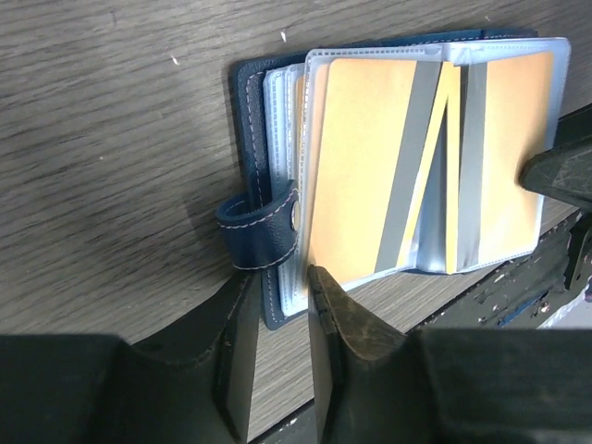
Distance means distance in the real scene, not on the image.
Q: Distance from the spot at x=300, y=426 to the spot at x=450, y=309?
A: 11.9 centimetres.
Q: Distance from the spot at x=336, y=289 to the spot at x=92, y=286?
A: 7.3 centimetres.
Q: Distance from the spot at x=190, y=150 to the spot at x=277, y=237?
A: 3.7 centimetres.
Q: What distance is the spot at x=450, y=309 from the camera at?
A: 25.6 centimetres.
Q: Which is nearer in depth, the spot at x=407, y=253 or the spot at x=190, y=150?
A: The spot at x=190, y=150.
